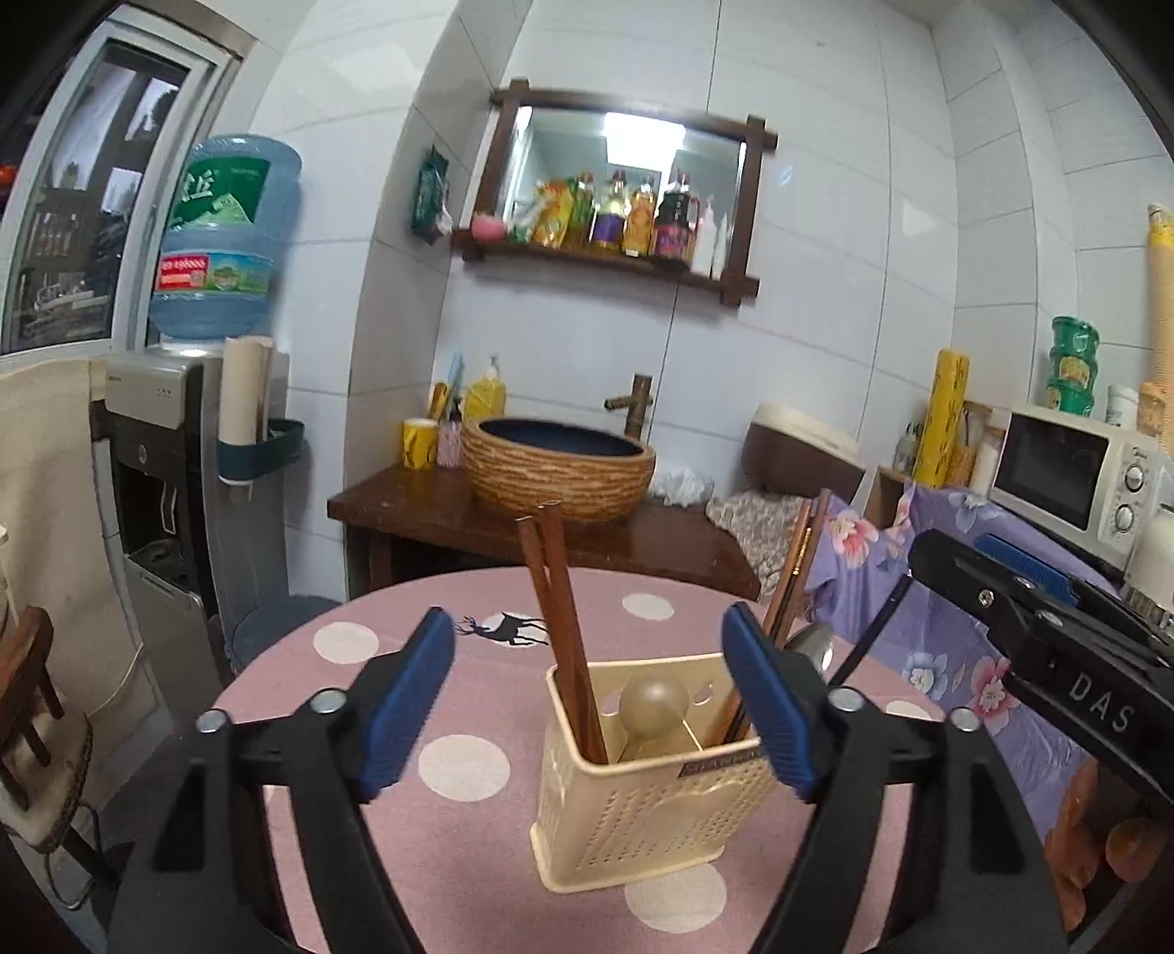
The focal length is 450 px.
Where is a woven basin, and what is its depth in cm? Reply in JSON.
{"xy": [523, 465], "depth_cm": 73.0}
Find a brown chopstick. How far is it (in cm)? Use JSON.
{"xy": [544, 551], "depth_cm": 20.7}
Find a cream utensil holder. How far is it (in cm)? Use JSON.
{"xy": [613, 823], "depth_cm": 17.5}
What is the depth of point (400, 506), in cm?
76.9
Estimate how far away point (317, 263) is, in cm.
67.0
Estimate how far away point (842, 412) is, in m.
1.093
